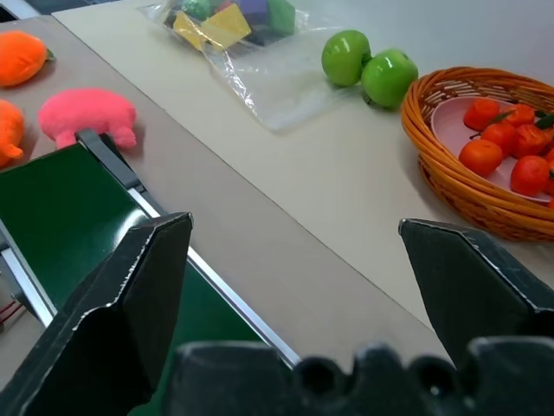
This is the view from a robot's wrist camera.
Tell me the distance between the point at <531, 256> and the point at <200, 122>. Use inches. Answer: ~15.1in
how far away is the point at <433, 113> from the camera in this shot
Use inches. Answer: ~15.6in
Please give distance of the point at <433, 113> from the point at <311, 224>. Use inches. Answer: ~8.0in
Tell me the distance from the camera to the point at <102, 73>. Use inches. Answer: ~18.8in
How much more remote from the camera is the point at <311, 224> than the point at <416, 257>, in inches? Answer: ~9.4in
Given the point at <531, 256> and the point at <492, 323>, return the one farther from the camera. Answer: the point at <531, 256>
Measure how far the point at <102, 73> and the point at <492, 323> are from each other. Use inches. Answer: ~21.3in
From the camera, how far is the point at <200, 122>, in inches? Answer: ~16.9in
